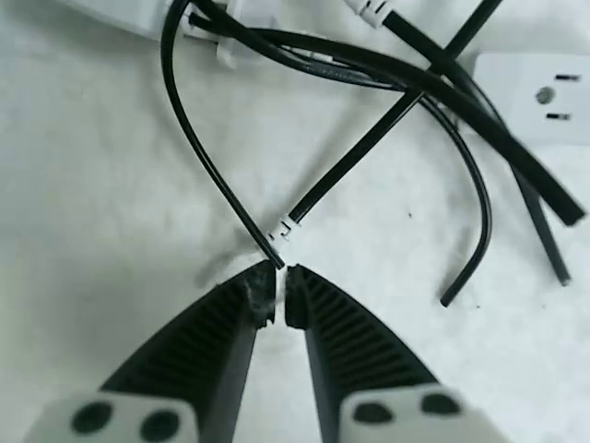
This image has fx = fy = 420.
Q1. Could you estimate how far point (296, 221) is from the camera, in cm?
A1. 16.7 cm.

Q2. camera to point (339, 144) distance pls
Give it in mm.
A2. 160 mm.

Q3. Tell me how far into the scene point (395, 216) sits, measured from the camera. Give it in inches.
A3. 6.6 in.

